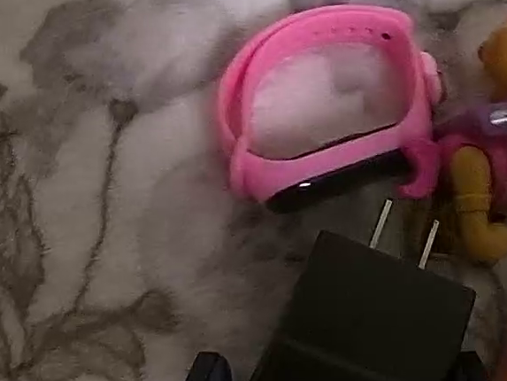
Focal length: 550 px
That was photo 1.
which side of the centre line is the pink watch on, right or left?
right
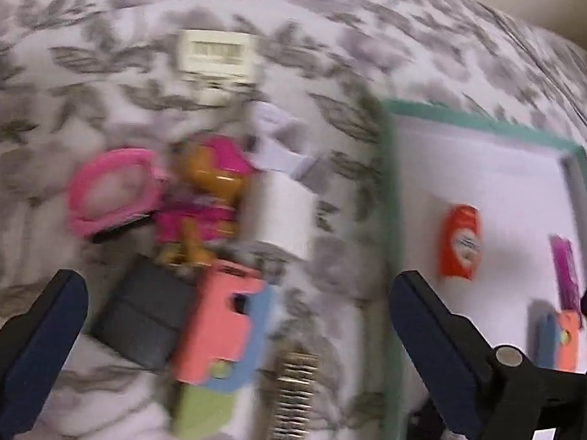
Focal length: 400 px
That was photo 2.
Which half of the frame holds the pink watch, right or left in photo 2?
left
